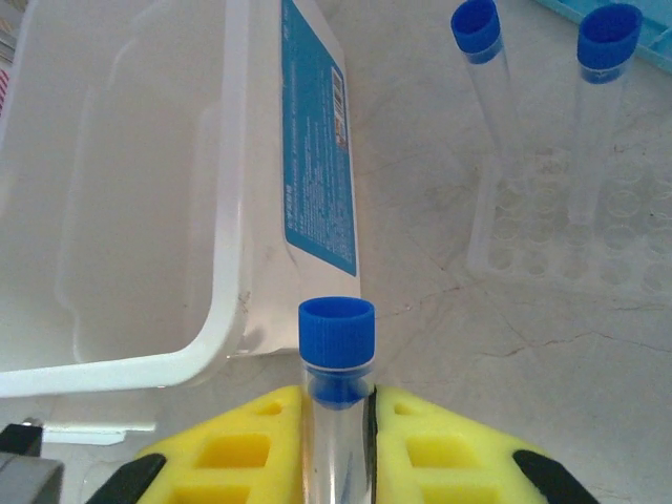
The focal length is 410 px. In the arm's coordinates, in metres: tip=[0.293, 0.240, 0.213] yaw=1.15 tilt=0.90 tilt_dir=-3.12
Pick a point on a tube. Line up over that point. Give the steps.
Tube: at (336, 334)
Spot straight below the gripper: (487, 398)
Error right in the image ≈ 0.011 m (as if seen from straight overhead; perspective puts the point's pixel left of the landing spot)
Error up in the image ≈ 0.014 m
Image right, in the arm's axes = (cos(yaw), sin(yaw)) = (cos(1.15), sin(1.15)) = (0.408, 0.913)
Image up, in the arm's axes = (-sin(yaw), cos(yaw)) = (-0.913, 0.408)
Move = error right · image right + error up · image up = 0.011 · (0.408, 0.913) + 0.014 · (-0.913, 0.408) = (-0.008, 0.016) m
Target = tip + move = (0.293, 0.240) + (-0.008, 0.016) = (0.285, 0.256) m
Length of the move = √((-0.008)² + 0.016²) = 0.018 m
Lined up before moving (within 0.02 m)? 0.018 < 0.02, so yes
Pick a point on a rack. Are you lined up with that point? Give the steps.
Rack: at (525, 263)
Spot straight below the gripper: (487, 398)
Error right in the image ≈ 0.034 m
Error up in the image ≈ 0.083 m
Image right, in the arm's axes = (cos(yaw), sin(yaw)) = (cos(1.15), sin(1.15)) = (0.408, 0.913)
Image up, in the arm's axes = (-sin(yaw), cos(yaw)) = (-0.913, 0.408)
Move = error right · image right + error up · image up = 0.034 · (0.408, 0.913) + 0.083 · (-0.913, 0.408) = (-0.062, 0.065) m
Target = tip + move = (0.293, 0.240) + (-0.062, 0.065) = (0.231, 0.305) m
Length of the move = √((-0.062)² + 0.065²) = 0.090 m
Lined up (within 0.02 m)? 0.090 ≥ 0.02, so no
